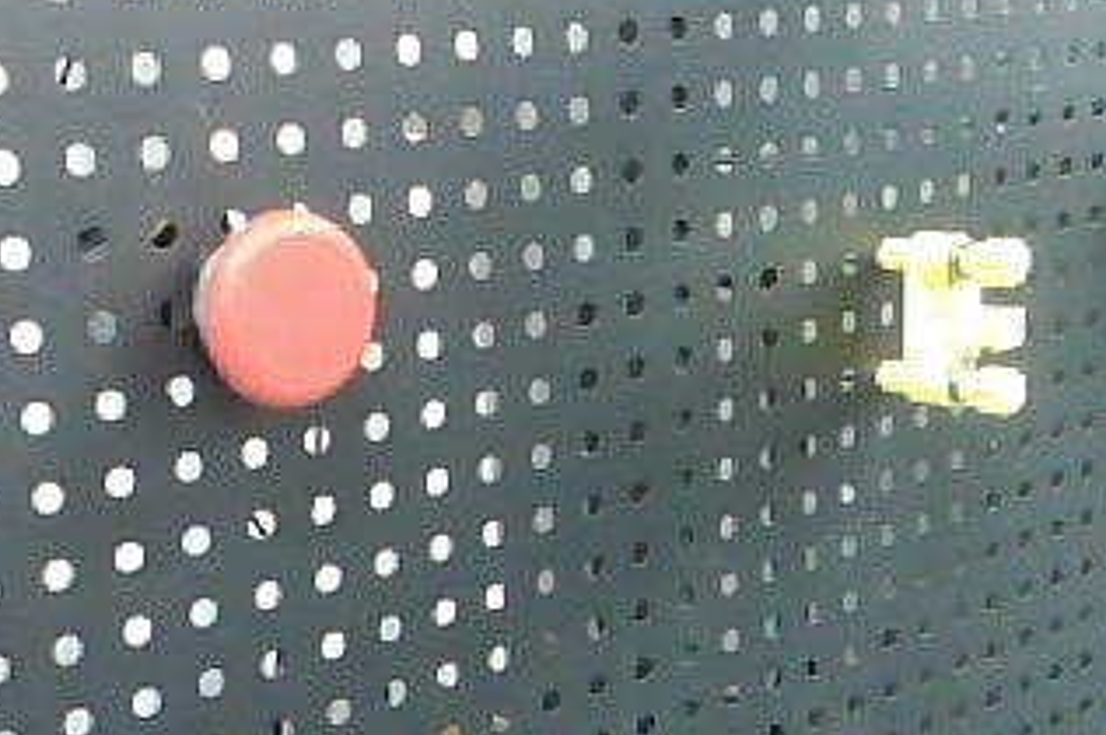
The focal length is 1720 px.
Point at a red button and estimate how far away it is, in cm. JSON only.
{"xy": [285, 306], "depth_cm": 33.0}
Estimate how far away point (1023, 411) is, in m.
0.511
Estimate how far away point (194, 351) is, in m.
0.346
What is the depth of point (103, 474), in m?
0.339
